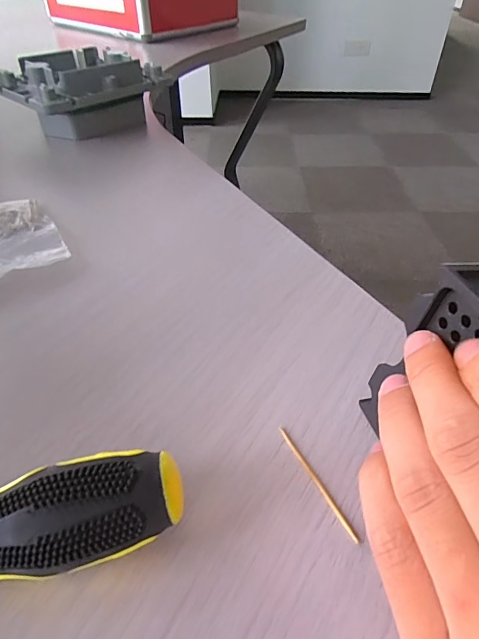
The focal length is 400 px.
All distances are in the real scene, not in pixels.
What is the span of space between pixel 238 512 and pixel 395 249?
1.547m

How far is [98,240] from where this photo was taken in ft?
0.960

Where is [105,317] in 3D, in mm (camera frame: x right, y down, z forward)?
(-76, -1, 232)

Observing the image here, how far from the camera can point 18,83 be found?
412 millimetres

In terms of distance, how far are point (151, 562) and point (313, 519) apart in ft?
0.196

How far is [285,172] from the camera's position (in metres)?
2.076

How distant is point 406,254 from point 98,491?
1578mm

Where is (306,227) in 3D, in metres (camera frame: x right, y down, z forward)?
(0.266, -0.363, 1.605)

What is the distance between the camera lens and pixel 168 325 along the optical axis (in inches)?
8.87

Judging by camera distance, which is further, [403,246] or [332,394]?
[403,246]

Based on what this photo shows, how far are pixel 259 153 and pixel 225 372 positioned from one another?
2.233 meters

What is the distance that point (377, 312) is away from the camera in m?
0.232

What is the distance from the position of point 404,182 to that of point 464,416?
2.092m

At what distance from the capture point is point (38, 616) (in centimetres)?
12.8

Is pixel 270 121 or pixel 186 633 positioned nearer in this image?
pixel 186 633

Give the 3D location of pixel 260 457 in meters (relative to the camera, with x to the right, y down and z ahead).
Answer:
(0.009, 0.058, 0.166)

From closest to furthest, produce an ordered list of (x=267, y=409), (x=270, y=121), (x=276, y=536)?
(x=276, y=536) < (x=267, y=409) < (x=270, y=121)

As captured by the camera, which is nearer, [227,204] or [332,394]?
[332,394]

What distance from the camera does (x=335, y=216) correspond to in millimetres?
1724

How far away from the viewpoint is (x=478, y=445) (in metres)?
0.097

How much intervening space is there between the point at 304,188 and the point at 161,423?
1906 mm

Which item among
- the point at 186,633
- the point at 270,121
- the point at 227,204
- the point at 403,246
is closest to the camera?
the point at 186,633

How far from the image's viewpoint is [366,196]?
1.835 meters
